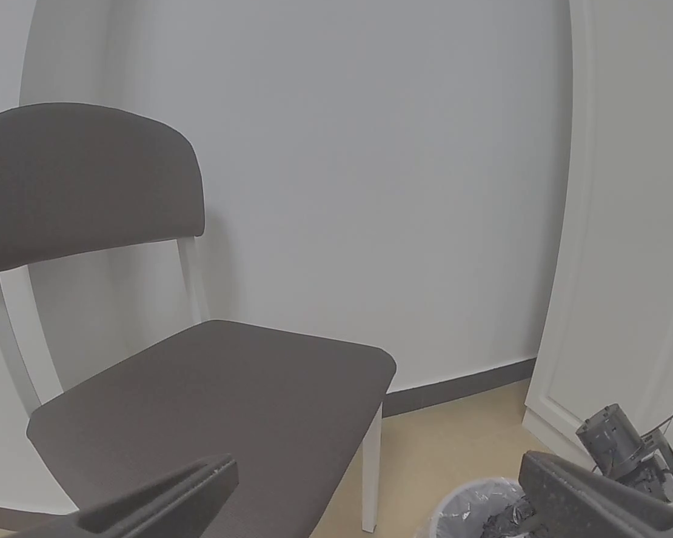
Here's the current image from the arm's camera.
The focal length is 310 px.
Question: Work out how far the spot at 176,291 is from the camera's viewpoint.
Answer: 0.680m from the camera.

Question: From where this photo was taken, how far away is the spot at 471,78?
Answer: Close to 0.742m.

Question: What's the 3D distance the spot at 176,291 to the spot at 357,535?
Answer: Straight line: 0.662m.

Question: How much distance separates the camera from the spot at 332,371?
Answer: Looks like 0.396m.

Question: Judge whether the spot at 424,213 lies more than 1m away from the camera.
Answer: No

Question: How far do you reckon the spot at 332,371 is from the spot at 180,150?
Answer: Roughly 0.446m in a straight line.

Question: Between the spot at 482,20 and the spot at 180,150, which is nearer the lens?
Answer: Going with the spot at 180,150.

